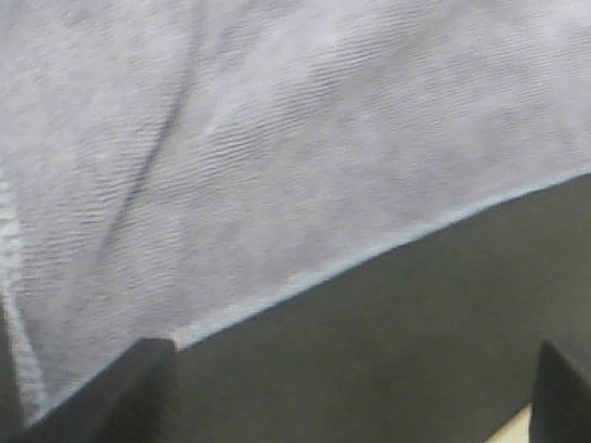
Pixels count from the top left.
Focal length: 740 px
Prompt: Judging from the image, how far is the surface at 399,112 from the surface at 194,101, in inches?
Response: 2.7 in

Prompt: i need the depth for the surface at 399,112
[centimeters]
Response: 23.9 cm

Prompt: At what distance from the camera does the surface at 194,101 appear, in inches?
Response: 8.3 in

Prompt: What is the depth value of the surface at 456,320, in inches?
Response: 9.7 in

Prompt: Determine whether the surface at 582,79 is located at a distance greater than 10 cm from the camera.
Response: yes

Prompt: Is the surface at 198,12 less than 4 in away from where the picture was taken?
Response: no

